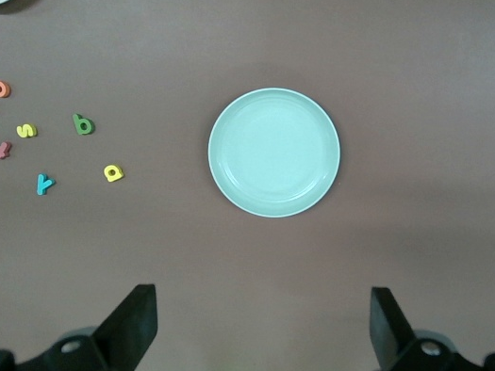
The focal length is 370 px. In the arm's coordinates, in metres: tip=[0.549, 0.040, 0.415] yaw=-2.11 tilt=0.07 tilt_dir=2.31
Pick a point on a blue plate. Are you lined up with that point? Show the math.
Blue plate: at (274, 151)
Where the gripper would land: (286, 153)
Error right in the picture ≈ -0.018 m
Error up in the picture ≈ 0.003 m
Picture right, in the arm's axes = (cos(yaw), sin(yaw)) = (cos(-2.11), sin(-2.11)) = (-0.513, -0.858)
Picture up, in the arm's axes = (-sin(yaw), cos(yaw)) = (0.858, -0.513)
Move = error right × picture right + error up × picture up = -0.018 × (-0.513, -0.858) + 0.003 × (0.858, -0.513) = (0.012, 0.014) m
Goal = tip + move = (0.549, 0.040) + (0.012, 0.014) = (0.561, 0.054) m
Distance to move = √(0.012² + 0.014²) = 0.018 m
Lined up (within 0.02 m)? 0.018 < 0.02, so yes
